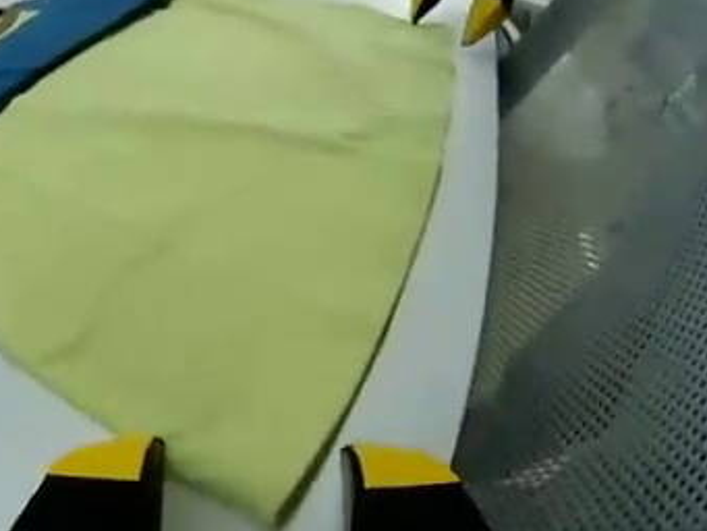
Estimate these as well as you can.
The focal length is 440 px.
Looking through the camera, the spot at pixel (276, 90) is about 23.6 cm away.
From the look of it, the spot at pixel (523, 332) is 15.8 cm from the camera.
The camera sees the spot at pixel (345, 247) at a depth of 17.6 cm.
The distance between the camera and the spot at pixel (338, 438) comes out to 13.3 cm.
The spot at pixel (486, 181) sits 22.3 cm from the camera.
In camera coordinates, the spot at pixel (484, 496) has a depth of 12.5 cm.
